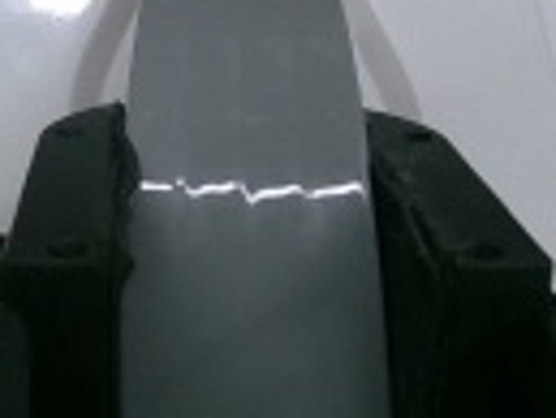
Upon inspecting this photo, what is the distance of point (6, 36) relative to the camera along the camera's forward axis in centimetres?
13.6

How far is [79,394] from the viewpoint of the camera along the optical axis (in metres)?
0.077

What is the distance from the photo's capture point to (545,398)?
0.253 feet

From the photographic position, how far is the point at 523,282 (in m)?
0.078

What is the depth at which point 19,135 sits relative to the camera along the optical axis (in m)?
0.128

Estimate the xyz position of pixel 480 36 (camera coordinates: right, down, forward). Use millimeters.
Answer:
(32, -28, 153)

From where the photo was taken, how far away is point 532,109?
14.7 centimetres

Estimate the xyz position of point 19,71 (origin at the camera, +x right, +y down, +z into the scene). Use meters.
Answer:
(-0.038, -0.020, 0.133)

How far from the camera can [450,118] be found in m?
0.142

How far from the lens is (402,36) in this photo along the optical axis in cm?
14.9

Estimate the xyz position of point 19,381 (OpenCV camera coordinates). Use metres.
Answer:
(-0.018, 0.012, 0.065)

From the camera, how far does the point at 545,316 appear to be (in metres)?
0.079
